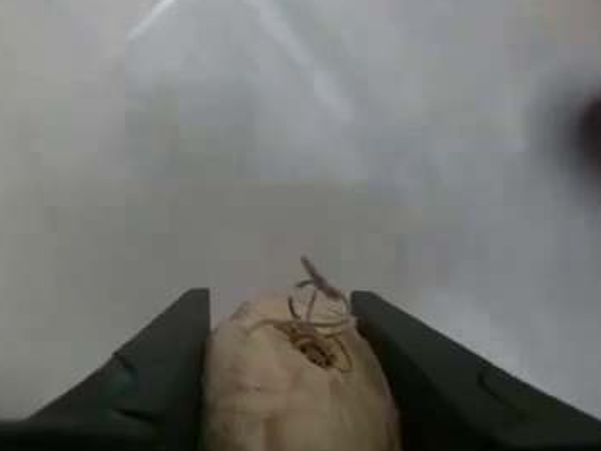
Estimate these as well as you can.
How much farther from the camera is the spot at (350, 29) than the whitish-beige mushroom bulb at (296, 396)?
53 mm
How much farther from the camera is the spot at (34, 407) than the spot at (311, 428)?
54 mm
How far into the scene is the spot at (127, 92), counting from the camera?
120 mm
